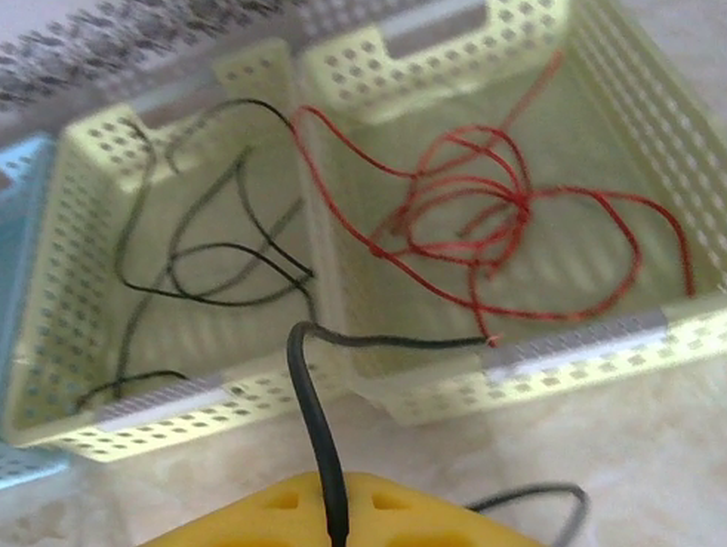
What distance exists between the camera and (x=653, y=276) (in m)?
0.351

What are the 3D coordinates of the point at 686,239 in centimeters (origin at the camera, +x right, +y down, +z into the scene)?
(18.8, -2.0, 35.0)

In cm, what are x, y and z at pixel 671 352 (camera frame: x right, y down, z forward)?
(15.5, 4.0, 30.1)

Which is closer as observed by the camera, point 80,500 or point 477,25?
point 80,500

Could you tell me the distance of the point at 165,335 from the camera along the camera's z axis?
0.431m

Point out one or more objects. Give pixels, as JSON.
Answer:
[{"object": "thin black cable", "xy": [305, 384]}, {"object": "red cable", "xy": [474, 211]}]

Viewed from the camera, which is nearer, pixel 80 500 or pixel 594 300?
pixel 594 300

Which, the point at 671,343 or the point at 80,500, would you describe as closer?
the point at 671,343

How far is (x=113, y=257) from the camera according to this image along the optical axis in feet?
1.607

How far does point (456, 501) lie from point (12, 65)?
1.994 feet

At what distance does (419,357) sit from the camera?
364 mm

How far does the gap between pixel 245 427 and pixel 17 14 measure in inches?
18.62

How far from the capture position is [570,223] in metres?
0.387

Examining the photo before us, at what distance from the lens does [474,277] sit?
384mm

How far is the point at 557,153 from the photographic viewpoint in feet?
1.381

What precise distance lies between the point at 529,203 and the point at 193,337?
0.256 m

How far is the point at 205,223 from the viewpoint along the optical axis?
0.487 m

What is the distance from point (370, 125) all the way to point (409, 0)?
0.173 metres
